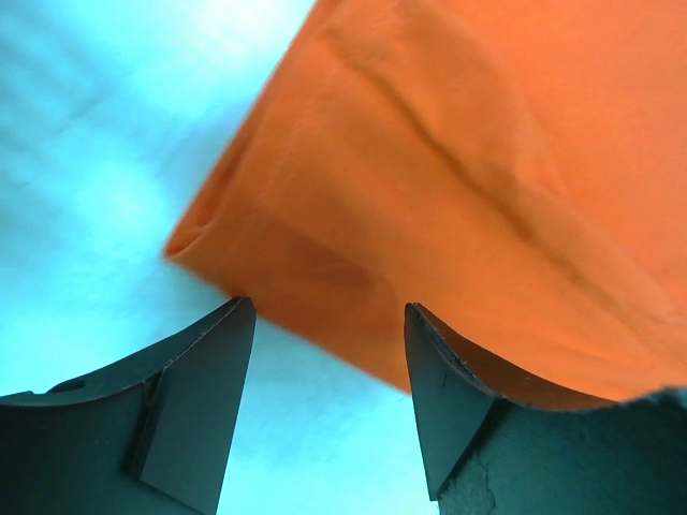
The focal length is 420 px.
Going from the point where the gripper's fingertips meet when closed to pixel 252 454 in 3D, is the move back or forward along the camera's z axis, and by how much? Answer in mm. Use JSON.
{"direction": "forward", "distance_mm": 31}

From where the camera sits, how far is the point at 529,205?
166 mm

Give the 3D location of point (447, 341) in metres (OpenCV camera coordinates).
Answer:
(0.026, 0.019, 0.102)

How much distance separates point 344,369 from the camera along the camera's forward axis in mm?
177

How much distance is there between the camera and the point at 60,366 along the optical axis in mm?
149

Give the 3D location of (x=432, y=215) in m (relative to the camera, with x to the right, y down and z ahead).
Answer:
(0.034, -0.018, 0.159)

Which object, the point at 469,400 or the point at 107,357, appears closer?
the point at 469,400

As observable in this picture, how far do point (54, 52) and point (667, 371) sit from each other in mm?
285

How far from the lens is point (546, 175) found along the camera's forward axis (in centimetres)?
16.5

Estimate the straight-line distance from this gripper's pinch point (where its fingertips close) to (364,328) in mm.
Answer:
26

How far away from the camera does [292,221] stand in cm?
14.7

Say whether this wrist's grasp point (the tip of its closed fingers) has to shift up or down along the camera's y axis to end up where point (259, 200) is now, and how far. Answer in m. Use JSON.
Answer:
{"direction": "up", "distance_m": 0.038}

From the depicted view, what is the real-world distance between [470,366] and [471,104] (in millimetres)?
101

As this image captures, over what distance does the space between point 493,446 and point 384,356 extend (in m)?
0.115

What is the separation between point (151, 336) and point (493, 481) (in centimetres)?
12.9

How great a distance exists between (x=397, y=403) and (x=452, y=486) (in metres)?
0.107

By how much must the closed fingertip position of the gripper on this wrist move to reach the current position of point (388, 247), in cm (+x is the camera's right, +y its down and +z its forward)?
(2.3, -2.3, 1.0)

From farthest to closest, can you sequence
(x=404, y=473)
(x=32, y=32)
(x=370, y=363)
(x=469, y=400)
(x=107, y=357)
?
(x=404, y=473) → (x=370, y=363) → (x=107, y=357) → (x=32, y=32) → (x=469, y=400)

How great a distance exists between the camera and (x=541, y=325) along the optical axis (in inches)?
7.42

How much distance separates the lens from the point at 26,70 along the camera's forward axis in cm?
11.9

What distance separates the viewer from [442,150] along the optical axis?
15.1 centimetres

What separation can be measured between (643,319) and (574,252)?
2.08 inches

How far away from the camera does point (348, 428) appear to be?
0.188m

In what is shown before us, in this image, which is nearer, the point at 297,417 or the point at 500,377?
the point at 500,377

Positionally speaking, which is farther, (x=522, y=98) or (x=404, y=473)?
(x=404, y=473)

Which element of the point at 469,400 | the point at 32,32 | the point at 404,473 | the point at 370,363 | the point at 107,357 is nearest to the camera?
the point at 469,400

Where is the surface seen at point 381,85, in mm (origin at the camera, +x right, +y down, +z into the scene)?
(13, -58, 139)
